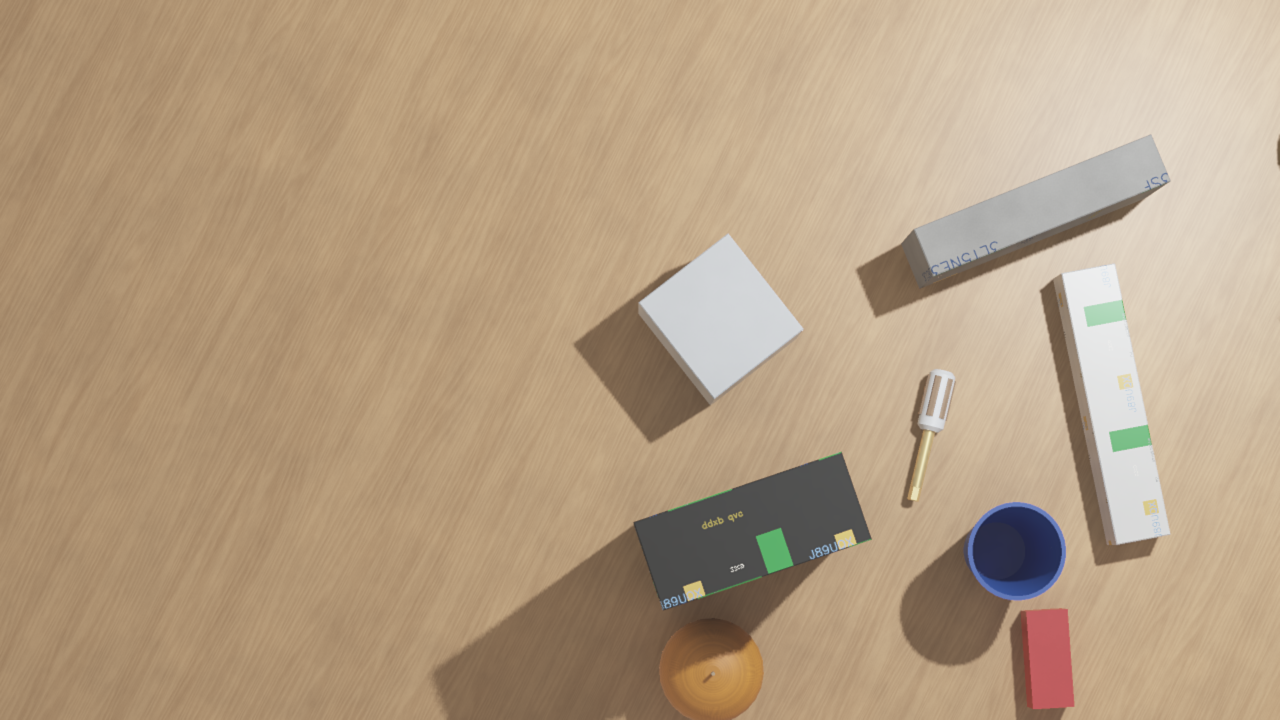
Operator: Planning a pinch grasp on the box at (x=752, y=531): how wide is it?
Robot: A grasp on the box at (x=752, y=531) requires a jaw opening of about 0.06 meters.
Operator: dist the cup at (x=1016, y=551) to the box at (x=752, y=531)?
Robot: Going straight from the cup at (x=1016, y=551) to the box at (x=752, y=531) covers 0.29 meters.
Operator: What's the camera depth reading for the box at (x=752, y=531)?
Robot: The estimated depth of the box at (x=752, y=531) from the camera is 1.59 meters.
